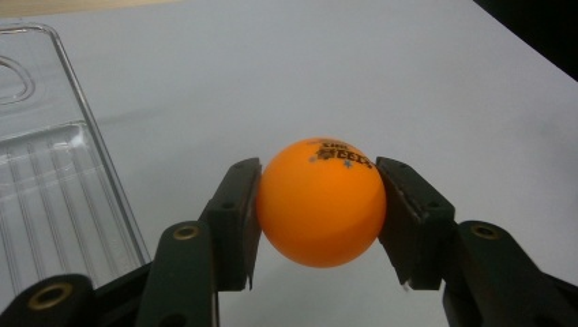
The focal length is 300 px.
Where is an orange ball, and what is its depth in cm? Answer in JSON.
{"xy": [322, 191], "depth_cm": 6.7}
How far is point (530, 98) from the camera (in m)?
0.380
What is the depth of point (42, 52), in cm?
22.2
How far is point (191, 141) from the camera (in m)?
0.219
